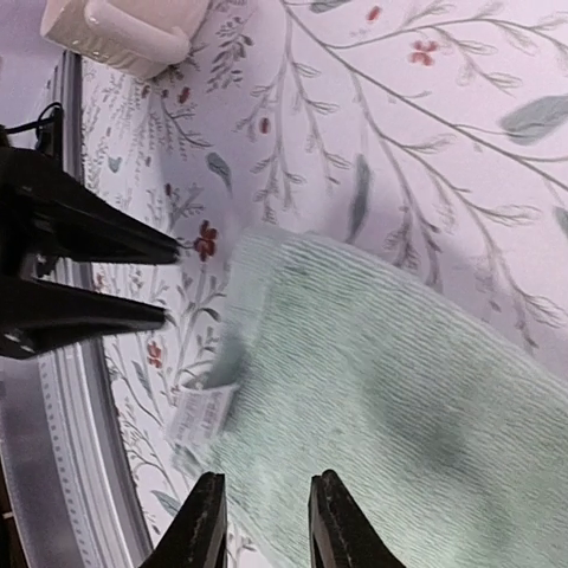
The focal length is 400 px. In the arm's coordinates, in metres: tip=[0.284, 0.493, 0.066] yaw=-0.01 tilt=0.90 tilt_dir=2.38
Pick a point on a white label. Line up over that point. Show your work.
White label: pixel (204, 407)
Spot straight below the gripper: (347, 451)
Gap right in the image ≈ -0.052 m
Gap up in the image ≈ 0.011 m
Image right, in the arm's axes = (cos(yaw), sin(yaw)) = (cos(-0.01), sin(-0.01)) = (1.000, -0.010)
Image up, in the arm's axes = (-sin(yaw), cos(yaw)) = (0.010, 1.000)
Move = gap right * image right + gap up * image up = -0.052 * (1.000, -0.010) + 0.011 * (0.010, 1.000) = (-0.052, 0.012) m
Target = tip + move = (0.284, 0.493) + (-0.052, 0.012) = (0.232, 0.505) m
Distance to move = sqrt((-0.052)^2 + 0.012^2) = 0.053 m
Lined up before the move (within 0.02 m)? 0.053 >= 0.02, so no
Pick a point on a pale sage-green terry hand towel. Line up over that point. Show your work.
Pale sage-green terry hand towel: pixel (477, 462)
Spot straight below the gripper: (347, 451)
Gap right in the image ≈ 0.042 m
Gap up in the image ≈ 0.000 m
Image right, in the arm's axes = (cos(yaw), sin(yaw)) = (cos(-0.01), sin(-0.01)) = (1.000, -0.010)
Image up, in the arm's axes = (-sin(yaw), cos(yaw)) = (0.010, 1.000)
Move = gap right * image right + gap up * image up = 0.042 * (1.000, -0.010) + 0.000 * (0.010, 1.000) = (0.042, 0.000) m
Target = tip + move = (0.284, 0.493) + (0.042, 0.000) = (0.326, 0.493) m
Distance to move = sqrt(0.042^2 + 0.000^2) = 0.042 m
Lined up before the move (within 0.02 m)? 0.042 >= 0.02, so no
